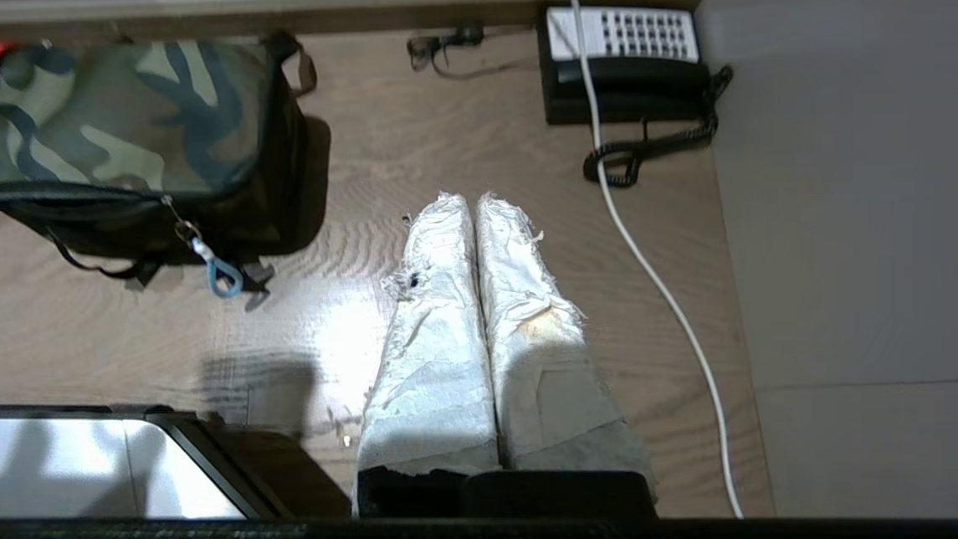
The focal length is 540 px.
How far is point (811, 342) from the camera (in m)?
0.53
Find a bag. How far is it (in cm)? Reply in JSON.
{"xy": [138, 146], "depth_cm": 55.4}
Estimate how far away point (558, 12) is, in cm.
71.7
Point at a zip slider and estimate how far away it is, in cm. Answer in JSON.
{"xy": [219, 270], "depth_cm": 60.5}
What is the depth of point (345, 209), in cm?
71.9
